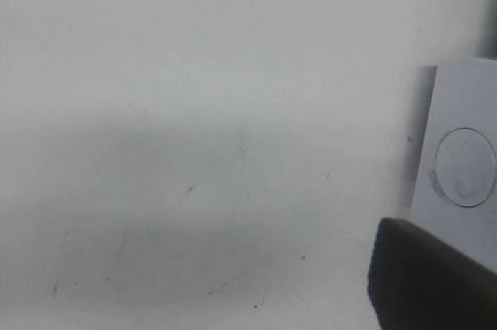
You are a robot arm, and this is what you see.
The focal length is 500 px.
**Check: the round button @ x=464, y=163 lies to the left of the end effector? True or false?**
false

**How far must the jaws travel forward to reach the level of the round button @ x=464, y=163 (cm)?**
around 10 centimeters

